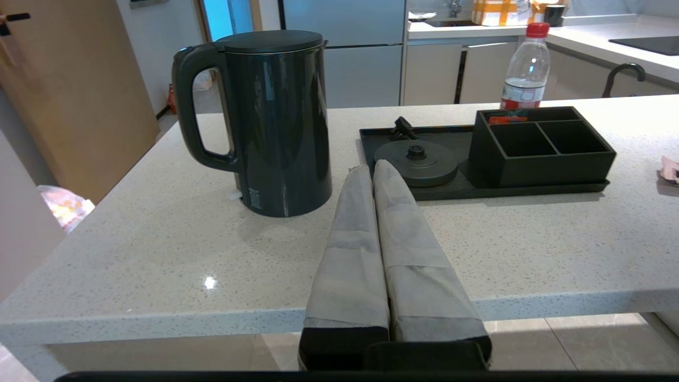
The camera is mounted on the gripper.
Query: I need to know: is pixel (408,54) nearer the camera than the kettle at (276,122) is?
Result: No.
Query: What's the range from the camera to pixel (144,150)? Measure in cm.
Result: 286 cm.
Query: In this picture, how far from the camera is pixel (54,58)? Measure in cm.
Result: 189 cm.
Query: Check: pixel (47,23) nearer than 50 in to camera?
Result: No.
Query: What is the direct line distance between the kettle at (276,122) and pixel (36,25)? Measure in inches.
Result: 85 in.
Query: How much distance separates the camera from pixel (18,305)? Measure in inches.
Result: 15 in.
